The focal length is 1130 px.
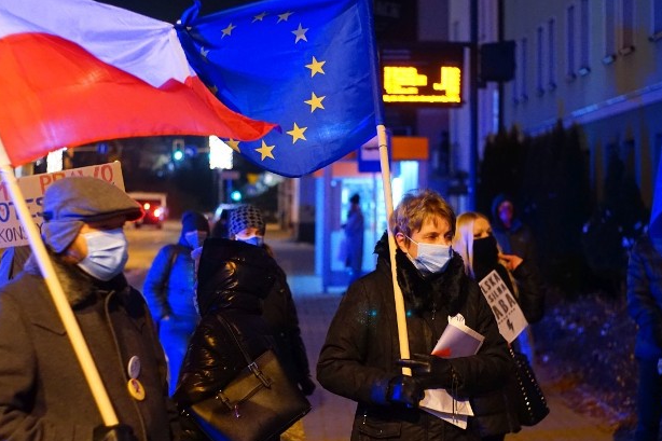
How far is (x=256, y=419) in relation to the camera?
4.43 meters

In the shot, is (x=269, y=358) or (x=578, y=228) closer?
(x=269, y=358)

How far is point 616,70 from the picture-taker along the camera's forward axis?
21773 mm

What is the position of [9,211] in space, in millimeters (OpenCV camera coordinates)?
(-1595, -43, 5570)

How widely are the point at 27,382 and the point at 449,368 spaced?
1.65 meters

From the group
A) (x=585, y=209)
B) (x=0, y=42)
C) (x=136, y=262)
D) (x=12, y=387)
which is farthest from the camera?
(x=136, y=262)

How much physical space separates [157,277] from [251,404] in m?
3.56

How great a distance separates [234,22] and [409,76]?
932cm

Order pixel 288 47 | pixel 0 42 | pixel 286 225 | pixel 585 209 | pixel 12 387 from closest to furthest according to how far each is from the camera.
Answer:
pixel 12 387 → pixel 0 42 → pixel 288 47 → pixel 585 209 → pixel 286 225

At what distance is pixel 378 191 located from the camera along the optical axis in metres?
22.6

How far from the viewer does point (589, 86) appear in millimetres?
23787

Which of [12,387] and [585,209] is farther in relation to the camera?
[585,209]

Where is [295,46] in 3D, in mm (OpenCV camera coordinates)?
(-166, -823, 5373)

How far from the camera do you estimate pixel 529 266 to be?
715 centimetres

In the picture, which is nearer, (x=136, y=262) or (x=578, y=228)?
(x=578, y=228)

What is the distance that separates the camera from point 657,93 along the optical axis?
1936 cm

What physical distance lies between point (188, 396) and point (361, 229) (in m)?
16.5

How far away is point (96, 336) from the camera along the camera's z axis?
3382mm

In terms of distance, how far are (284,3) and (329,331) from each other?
1746 mm

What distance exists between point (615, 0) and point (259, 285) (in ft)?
60.6

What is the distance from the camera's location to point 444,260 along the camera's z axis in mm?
4371

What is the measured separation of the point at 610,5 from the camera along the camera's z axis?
73.2 ft

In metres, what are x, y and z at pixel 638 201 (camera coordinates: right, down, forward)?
(4.53, -0.28, 16.80)
